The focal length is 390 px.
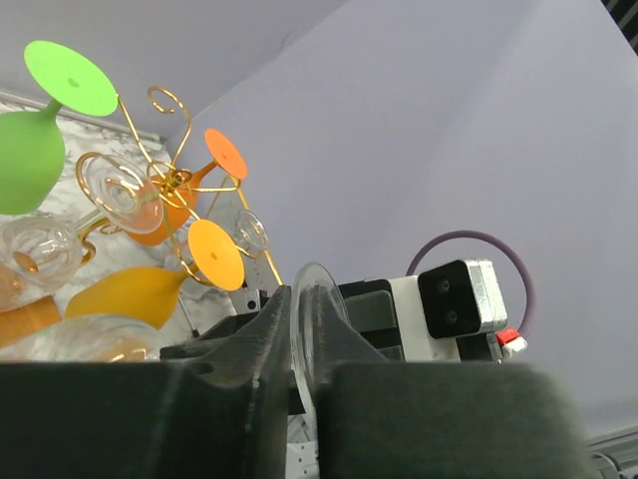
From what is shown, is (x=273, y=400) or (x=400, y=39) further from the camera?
(x=400, y=39)

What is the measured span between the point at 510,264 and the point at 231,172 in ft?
1.856

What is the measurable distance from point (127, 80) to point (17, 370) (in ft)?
2.992

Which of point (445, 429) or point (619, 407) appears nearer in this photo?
point (445, 429)

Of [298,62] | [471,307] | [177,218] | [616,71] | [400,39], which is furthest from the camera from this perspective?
[298,62]

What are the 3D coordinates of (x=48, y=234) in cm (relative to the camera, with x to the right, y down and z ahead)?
(-24.3, -0.9, 34.3)

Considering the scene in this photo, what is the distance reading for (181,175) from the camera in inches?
16.00

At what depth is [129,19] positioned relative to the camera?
2.163ft

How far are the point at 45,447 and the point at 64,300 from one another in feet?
2.205

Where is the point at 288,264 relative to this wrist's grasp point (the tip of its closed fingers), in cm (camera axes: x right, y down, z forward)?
(-7.5, 3.1, 79.4)

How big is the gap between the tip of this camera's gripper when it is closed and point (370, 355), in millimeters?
70

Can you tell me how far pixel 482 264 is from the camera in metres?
0.223

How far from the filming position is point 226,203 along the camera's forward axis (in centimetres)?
76.1

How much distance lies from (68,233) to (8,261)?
5.1cm

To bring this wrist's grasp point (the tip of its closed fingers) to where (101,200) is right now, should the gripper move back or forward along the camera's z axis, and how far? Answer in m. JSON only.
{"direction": "forward", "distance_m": 0.142}

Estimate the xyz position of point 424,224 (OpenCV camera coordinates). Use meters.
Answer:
(0.213, -0.043, 0.819)

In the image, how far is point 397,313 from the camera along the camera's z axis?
9.17 inches

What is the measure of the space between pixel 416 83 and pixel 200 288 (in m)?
0.643

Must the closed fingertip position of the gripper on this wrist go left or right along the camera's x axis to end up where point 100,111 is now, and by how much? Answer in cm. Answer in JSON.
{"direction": "left", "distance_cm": 19.2}

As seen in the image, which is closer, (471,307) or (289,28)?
(471,307)

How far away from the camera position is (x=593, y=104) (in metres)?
0.697

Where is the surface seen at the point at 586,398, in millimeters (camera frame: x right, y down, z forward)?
(497, 290, 726)

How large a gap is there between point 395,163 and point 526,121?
26.1cm

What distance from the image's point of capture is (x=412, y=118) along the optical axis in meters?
0.819

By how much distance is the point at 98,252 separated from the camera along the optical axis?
0.681 metres

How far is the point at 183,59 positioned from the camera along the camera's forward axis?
31.78 inches

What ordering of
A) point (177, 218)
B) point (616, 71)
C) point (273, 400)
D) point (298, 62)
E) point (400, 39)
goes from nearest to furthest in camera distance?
point (273, 400), point (177, 218), point (616, 71), point (400, 39), point (298, 62)
